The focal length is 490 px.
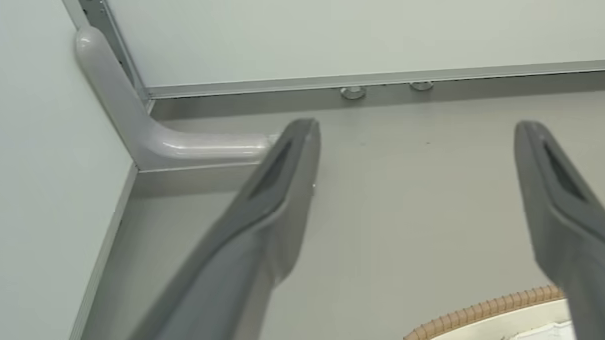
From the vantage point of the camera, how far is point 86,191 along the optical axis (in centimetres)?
51.5

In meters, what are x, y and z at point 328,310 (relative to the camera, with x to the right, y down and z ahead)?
(0.031, 0.150, 0.554)

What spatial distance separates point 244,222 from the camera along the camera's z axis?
0.084 m

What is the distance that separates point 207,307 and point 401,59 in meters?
0.623

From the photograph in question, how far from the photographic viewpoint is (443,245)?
58.0cm

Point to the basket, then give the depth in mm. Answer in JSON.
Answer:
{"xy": [464, 320], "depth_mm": 374}

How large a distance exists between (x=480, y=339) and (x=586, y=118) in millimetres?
455

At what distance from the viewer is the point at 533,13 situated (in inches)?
23.17

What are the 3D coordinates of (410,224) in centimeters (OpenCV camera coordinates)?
(13.4, 6.8, 60.5)

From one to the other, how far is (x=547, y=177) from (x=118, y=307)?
58.3 cm

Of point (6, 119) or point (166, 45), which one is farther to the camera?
point (166, 45)

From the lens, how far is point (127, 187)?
23.50 inches

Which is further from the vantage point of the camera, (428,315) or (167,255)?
(167,255)

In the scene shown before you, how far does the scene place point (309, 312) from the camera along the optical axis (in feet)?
1.824

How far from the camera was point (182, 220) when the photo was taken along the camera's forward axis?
657 mm

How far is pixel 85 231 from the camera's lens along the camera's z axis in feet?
1.677

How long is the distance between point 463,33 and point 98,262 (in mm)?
495

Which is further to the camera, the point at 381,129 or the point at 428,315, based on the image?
the point at 381,129
